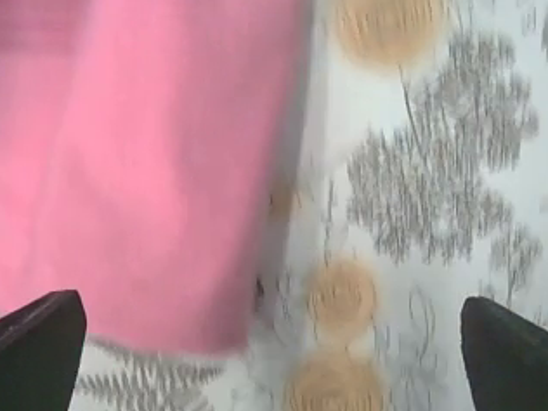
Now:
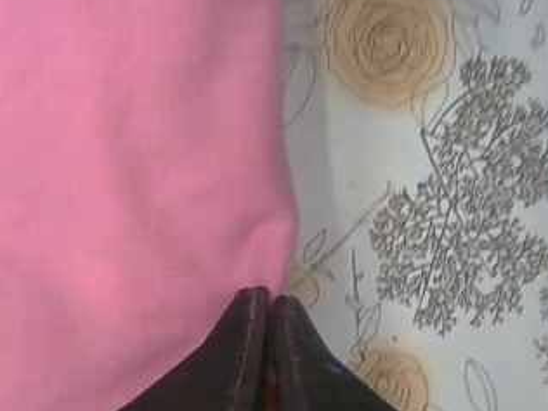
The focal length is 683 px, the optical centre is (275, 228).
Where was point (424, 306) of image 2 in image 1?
[384, 237]
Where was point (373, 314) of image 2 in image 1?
[341, 234]
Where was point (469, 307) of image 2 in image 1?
[423, 246]
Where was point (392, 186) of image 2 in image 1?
[373, 137]
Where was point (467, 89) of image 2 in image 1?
[453, 66]
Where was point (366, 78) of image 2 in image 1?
[365, 48]
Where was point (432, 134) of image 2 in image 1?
[415, 99]
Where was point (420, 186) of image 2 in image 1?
[397, 140]
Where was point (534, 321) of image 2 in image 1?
[482, 270]
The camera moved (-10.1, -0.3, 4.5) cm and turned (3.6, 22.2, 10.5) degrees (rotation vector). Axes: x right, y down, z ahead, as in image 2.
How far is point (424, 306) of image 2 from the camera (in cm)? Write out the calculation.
Same point in image 1: (384, 237)
Lens distortion: small
Without the rotation = (384, 237) rotated by (-3.6, -22.2, -10.5) degrees = (121, 285)
Disparity in x = 121 − 424 = -303 px
Pixels from centre = 121 − 275 = -154 px
Depth = (focal length × move right − pixels from centre × move ahead) ÷ disparity = (683 × (-10.1) − (-154) × 4.5) ÷ (-303) = (-6898.3 − (-693)) ÷ (-303) = -6205.3 ÷ (-303) = 20.5 cm
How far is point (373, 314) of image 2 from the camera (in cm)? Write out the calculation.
Same point in image 1: (341, 234)
Lens distortion: small
Without the rotation = (341, 234) rotated by (-3.6, -22.2, -10.5) degrees = (76, 291)
Disparity in x = 76 − 373 = -297 px
Pixels from centre = 76 − 275 = -199 px
Depth = (focal length × move right − pixels from centre × move ahead) ÷ disparity = (683 × (-10.1) − (-199) × 4.5) ÷ (-297) = (-6898.3 − (-895.5)) ÷ (-297) = -6002.8 ÷ (-297) = 20.2 cm
